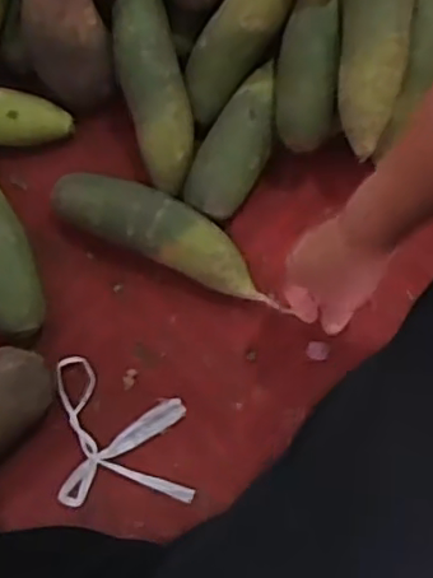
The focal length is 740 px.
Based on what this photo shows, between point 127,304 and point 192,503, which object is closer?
point 192,503

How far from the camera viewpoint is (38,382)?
61.4 centimetres

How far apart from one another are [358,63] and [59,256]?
0.32 metres

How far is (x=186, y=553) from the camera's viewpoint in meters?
0.26

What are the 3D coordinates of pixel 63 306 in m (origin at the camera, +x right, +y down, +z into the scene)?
(-0.141, 0.015, 0.679)

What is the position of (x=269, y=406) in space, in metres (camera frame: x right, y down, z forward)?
(0.046, 0.103, 0.648)

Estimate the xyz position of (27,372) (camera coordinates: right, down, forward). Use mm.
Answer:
(-155, 68, 608)

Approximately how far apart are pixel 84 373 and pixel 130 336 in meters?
0.05

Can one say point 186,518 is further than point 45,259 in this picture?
No

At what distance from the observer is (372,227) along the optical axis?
1.541 ft

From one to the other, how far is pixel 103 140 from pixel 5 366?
248 millimetres

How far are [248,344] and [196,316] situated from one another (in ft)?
0.18

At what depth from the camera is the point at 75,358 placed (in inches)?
25.84

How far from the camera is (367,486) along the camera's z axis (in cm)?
26.8

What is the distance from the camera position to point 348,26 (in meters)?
0.60

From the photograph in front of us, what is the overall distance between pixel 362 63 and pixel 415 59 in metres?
0.07

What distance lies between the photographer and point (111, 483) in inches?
24.65

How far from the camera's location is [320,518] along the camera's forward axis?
10.27 inches

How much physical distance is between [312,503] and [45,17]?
0.53 m

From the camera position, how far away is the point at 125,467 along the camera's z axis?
0.63 meters
